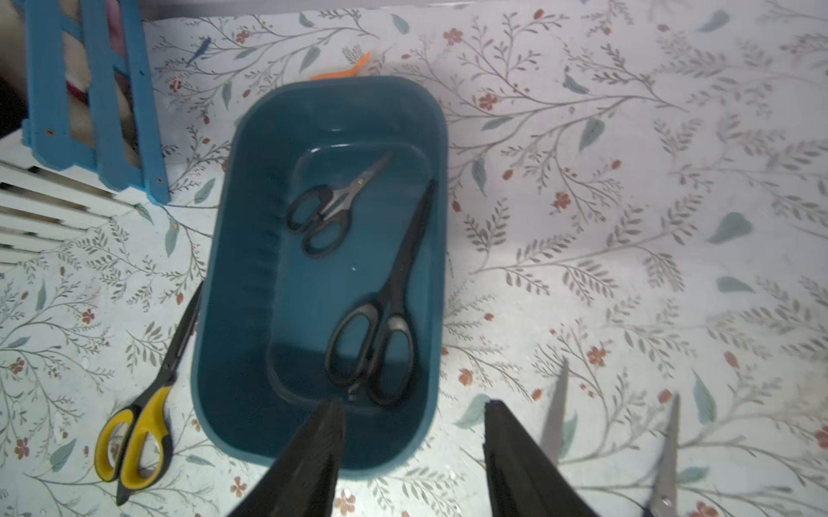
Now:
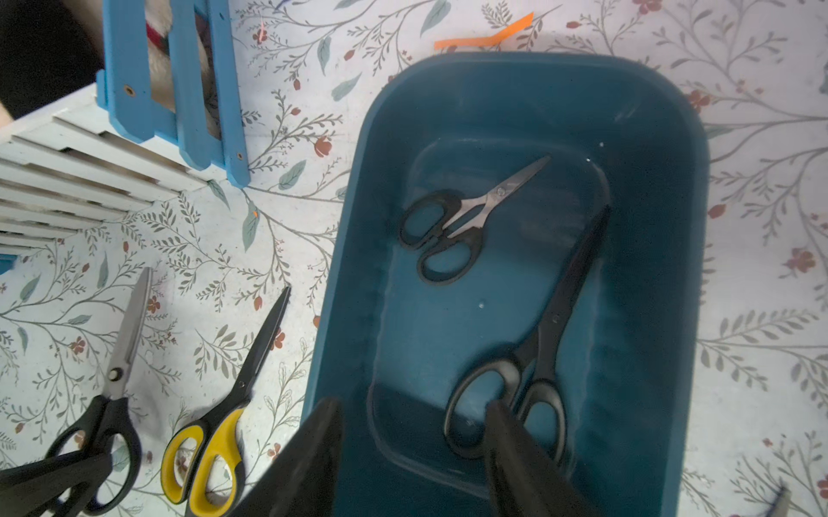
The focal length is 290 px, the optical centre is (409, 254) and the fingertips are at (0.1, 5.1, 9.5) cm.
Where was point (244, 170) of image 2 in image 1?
[164, 192]
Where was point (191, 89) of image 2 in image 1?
[109, 129]
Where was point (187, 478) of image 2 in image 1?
[118, 457]
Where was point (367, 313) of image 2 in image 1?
[261, 286]
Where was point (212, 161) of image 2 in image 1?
[130, 184]
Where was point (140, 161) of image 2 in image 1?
[70, 192]
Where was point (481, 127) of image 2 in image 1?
[344, 135]
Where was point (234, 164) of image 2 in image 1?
[153, 187]
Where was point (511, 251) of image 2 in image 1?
[373, 223]
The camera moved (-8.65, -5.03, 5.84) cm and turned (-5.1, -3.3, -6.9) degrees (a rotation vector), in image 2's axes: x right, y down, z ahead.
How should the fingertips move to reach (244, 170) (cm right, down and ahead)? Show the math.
In image 1: (164, 192)
Lens distortion: small
Corrected for the turn = (164, 192) rotated by (5.1, 3.3, 6.9) degrees = (196, 140)
Parallax in x = 196 - 244 = -48 px
Pixels from centre = 196 - 409 = -213 px
Depth = (focal length × move right - pixels from centre × move ahead) / parallax = (290 × (-8.65) - (-213) × 5.84) / (-48) = (-2508.5 - (-1243.92)) / (-48) = -1264.58 / (-48) = 26.3 cm
Right of the camera ≈ -15.1 cm
Down from the camera ≈ -7.0 cm
Offset = (right, down, depth) - fingertips = (-15.1, -7.0, 26.3) - (0.1, 5.1, 9.5) = (-15.2, -12.1, 16.8) cm
Is that point where the fingertips would close? no
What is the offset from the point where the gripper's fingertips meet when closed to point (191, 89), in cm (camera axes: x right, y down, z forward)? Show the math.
In image 1: (109, 129)
Lens distortion: small
Corrected for the turn = (109, 129) rotated by (5.1, 3.3, 6.9) degrees = (147, 71)
Parallax in x = 147 - 191 = -44 px
Pixels from centre = 147 - 409 = -262 px
Depth = (focal length × move right - pixels from centre × move ahead) / parallax = (290 × (-8.65) - (-262) × 5.84) / (-44) = (-2508.5 - (-1530.08)) / (-44) = -978.42 / (-44) = 22.2 cm
Right of the camera ≈ -16.8 cm
Down from the camera ≈ -11.8 cm
Offset = (right, down, depth) - fingertips = (-16.8, -11.8, 22.2) - (0.1, 5.1, 9.5) = (-16.9, -16.9, 12.7) cm
Is that point where the fingertips would close? no
